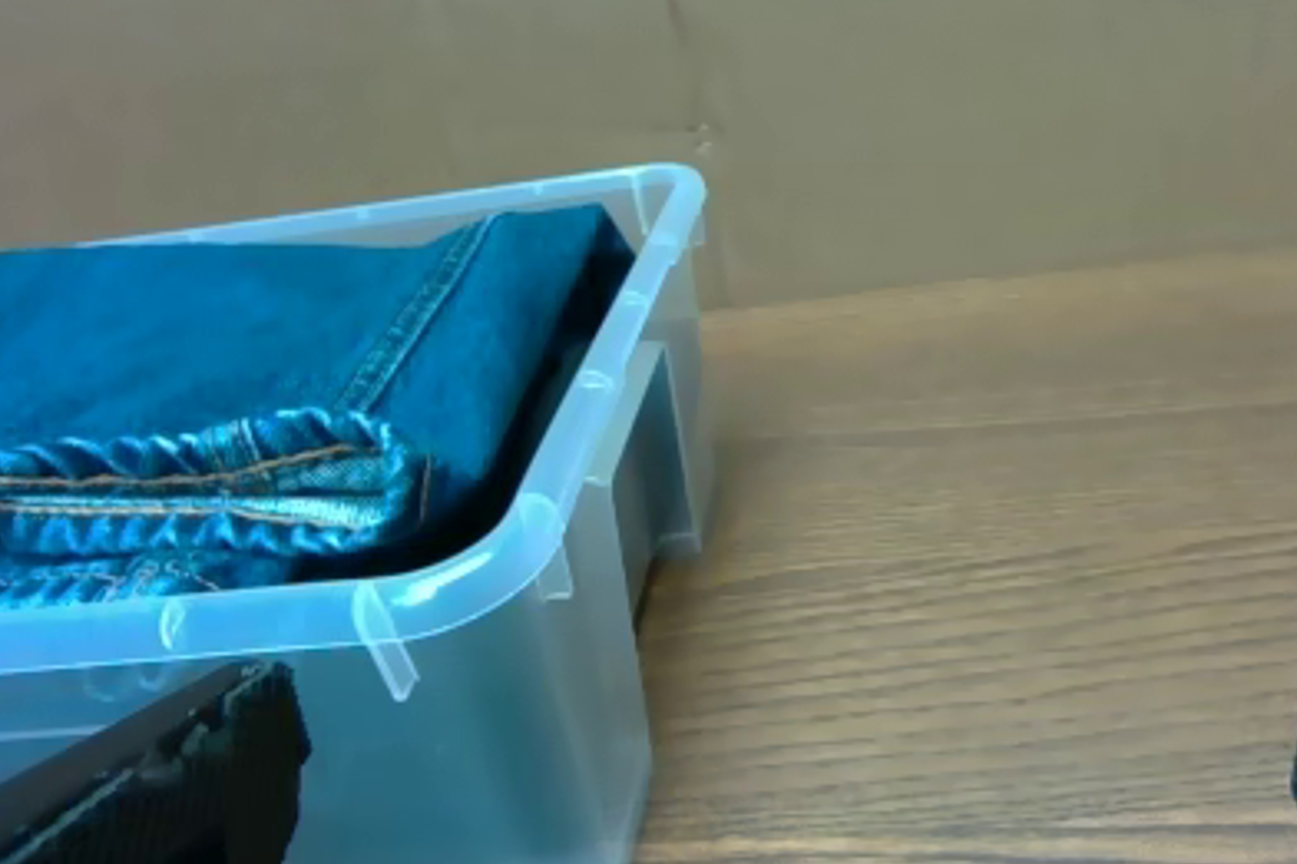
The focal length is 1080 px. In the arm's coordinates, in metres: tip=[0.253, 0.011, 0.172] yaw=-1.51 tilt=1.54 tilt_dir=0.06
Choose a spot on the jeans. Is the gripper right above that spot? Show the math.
Jeans: pixel (114, 402)
Where the gripper would land: below the image
Error right in the image ≈ -0.216 m
Error up in the image ≈ 0.205 m
Image right, in the arm's axes = (cos(yaw), sin(yaw)) = (cos(-1.51), sin(-1.51)) = (0.061, -0.998)
Image up, in the arm's axes = (-sin(yaw), cos(yaw)) = (0.998, 0.061)
Move = error right · image right + error up · image up = -0.216 · (0.061, -0.998) + 0.205 · (0.998, 0.061) = (0.191, 0.228) m
Goal = tip + move = (0.253, 0.011) + (0.191, 0.228) = (0.444, 0.239) m
Length of the move = √(0.191² + 0.228²) = 0.297 m
Lined up (within 0.02 m)? 0.297 ≥ 0.02, so no
